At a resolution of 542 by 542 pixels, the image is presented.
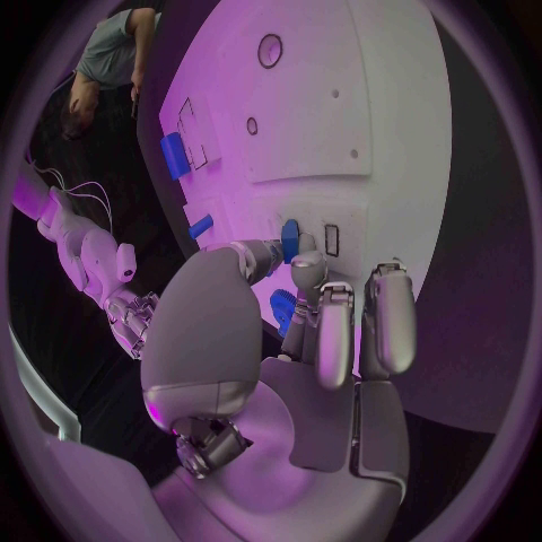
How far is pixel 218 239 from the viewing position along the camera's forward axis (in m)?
0.234

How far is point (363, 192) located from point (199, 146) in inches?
6.58

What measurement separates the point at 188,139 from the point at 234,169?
8.1 centimetres

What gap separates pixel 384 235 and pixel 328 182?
52 millimetres

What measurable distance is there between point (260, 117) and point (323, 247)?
0.330ft

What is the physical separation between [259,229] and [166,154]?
173 mm

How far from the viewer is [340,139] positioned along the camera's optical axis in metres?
0.076

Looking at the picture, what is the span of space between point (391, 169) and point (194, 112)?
184mm

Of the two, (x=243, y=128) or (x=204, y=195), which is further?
(x=204, y=195)

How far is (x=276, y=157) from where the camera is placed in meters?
0.110

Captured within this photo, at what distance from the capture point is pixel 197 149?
147 mm

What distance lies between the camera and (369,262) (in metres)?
0.110

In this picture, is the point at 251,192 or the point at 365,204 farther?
the point at 251,192

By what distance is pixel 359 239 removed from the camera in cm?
10.2

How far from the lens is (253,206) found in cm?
16.0

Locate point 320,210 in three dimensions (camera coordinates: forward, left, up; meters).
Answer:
(0.111, -0.037, 0.037)

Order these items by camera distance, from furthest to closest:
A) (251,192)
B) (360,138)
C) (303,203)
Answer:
(251,192) > (303,203) > (360,138)

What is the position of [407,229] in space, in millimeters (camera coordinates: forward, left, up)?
(79, -91, 23)

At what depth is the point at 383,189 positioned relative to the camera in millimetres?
78

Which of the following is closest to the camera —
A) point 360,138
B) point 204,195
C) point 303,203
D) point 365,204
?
point 360,138

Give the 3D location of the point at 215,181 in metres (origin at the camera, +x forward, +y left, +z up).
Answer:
(0.184, 0.076, 0.096)

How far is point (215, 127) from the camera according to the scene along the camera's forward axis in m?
0.136
